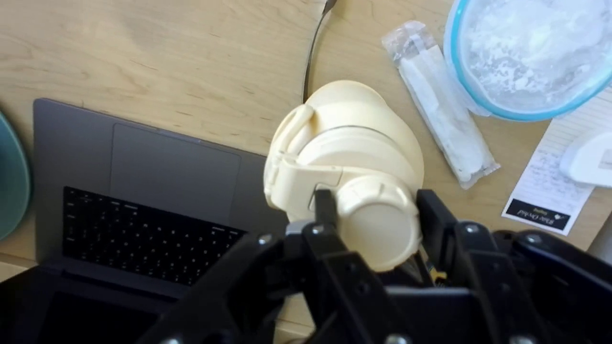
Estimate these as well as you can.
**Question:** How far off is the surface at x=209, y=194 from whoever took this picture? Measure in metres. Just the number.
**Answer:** 0.455

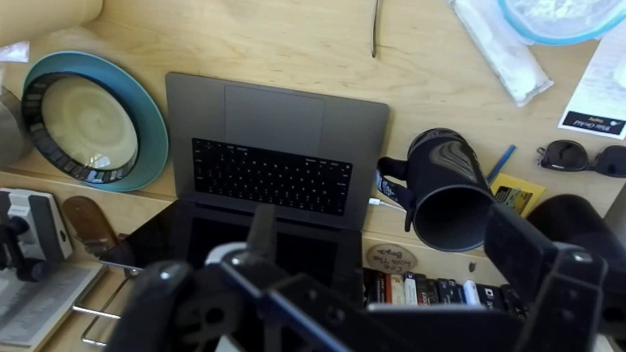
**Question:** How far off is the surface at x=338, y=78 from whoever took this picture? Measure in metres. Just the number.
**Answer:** 0.589

